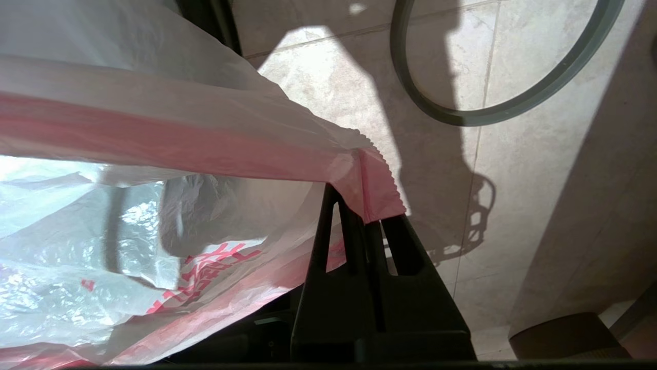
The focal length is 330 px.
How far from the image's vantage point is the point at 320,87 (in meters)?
0.401

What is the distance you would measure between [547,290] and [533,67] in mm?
678

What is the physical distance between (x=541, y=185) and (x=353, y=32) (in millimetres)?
437

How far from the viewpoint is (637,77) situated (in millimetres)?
442

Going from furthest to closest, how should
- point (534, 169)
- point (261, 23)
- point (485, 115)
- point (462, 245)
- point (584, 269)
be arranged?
point (584, 269) → point (462, 245) → point (534, 169) → point (485, 115) → point (261, 23)

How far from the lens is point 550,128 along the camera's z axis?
485mm

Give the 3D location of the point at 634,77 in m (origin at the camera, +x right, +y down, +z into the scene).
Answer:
(0.419, -0.145, 0.441)

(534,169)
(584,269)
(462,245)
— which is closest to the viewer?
(534,169)

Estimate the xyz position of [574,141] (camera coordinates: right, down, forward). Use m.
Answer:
(0.387, -0.068, 0.507)

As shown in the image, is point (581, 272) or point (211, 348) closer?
point (211, 348)

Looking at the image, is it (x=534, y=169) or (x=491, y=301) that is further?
(x=491, y=301)

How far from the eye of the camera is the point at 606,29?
386 mm

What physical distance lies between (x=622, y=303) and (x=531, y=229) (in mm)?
608

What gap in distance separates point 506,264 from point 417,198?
34.8 centimetres

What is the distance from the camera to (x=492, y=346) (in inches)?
42.25

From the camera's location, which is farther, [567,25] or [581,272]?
[581,272]

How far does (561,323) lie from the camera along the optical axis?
3.152 feet

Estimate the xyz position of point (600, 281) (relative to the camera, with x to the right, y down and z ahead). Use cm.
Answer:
(71.5, 25.3, 84.2)

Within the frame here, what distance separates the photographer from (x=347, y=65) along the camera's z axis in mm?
385

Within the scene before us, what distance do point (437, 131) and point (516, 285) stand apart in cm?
56.7

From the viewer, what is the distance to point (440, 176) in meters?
0.526

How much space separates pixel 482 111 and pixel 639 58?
20.6cm

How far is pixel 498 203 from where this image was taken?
23.05 inches
